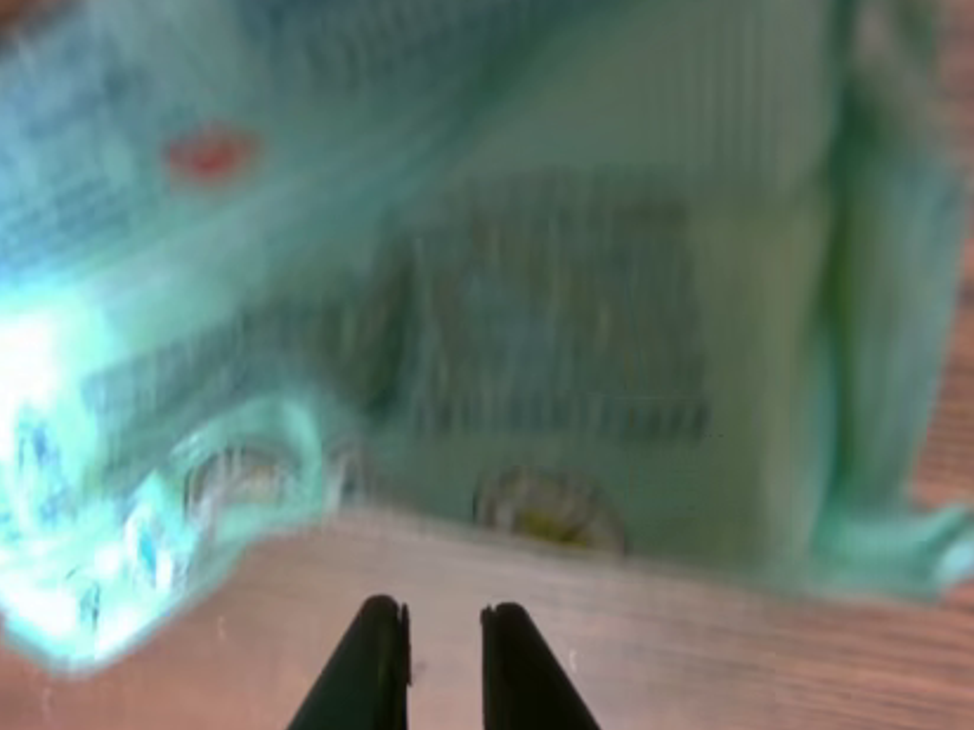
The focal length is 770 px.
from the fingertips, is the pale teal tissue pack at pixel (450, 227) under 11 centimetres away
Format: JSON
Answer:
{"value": true}
